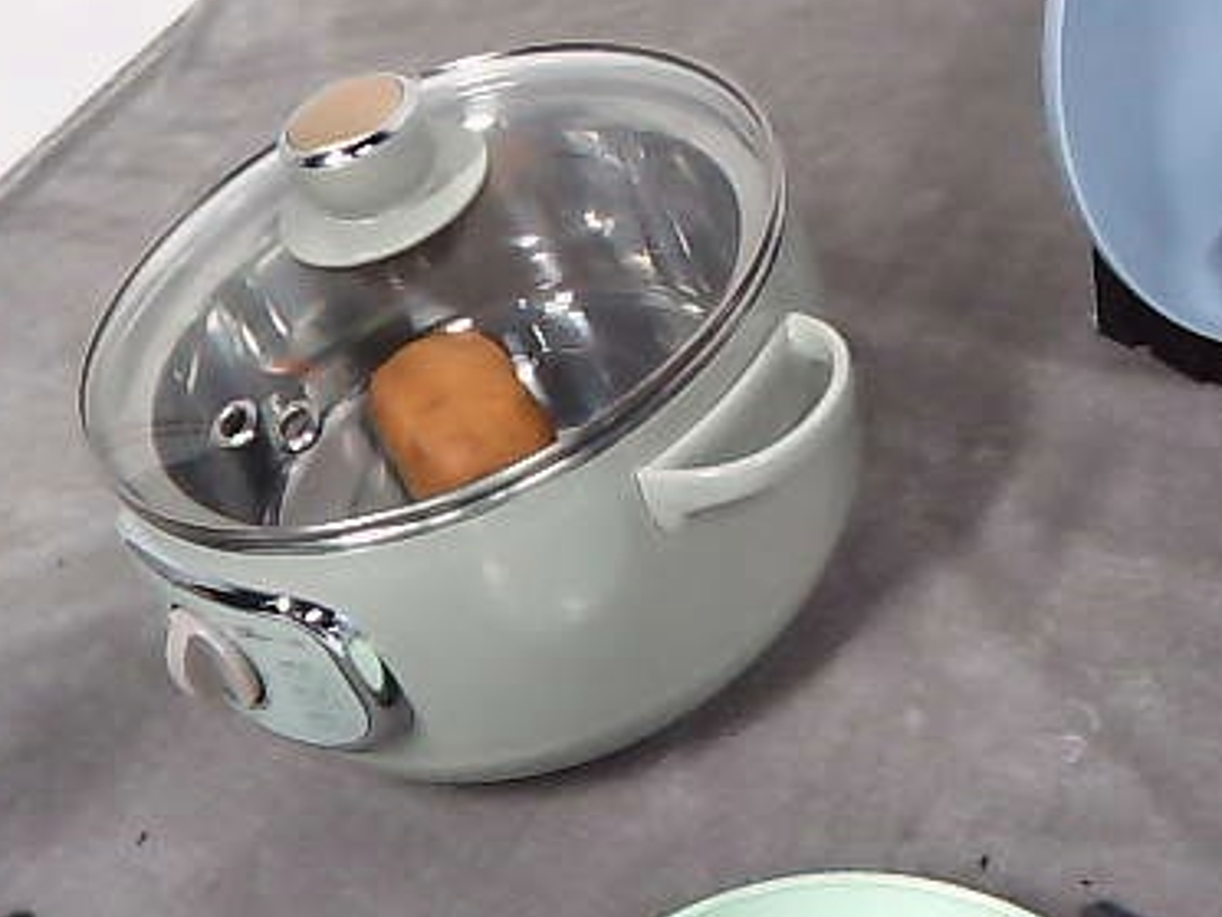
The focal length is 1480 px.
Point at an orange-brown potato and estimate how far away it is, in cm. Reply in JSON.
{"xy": [451, 409], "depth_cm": 49.1}
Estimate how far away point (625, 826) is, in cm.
48.0
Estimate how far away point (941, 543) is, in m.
0.514
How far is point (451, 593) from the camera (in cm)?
41.5
